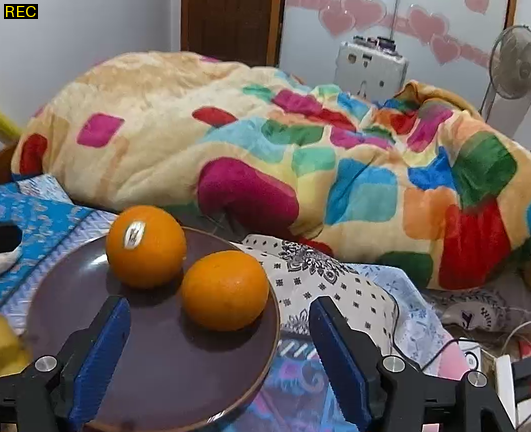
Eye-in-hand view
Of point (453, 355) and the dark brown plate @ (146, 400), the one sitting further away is point (453, 355).
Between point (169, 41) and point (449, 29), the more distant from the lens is point (169, 41).
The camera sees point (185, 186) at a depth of 45.3 centimetres.
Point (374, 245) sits 45.4 centimetres from the camera.
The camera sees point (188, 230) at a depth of 28.8 centimetres.
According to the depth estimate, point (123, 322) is 9.6 centimetres from the camera.
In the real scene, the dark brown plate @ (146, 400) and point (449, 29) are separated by 218.3 centimetres, point to point.
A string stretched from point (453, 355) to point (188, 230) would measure 43.9 centimetres.
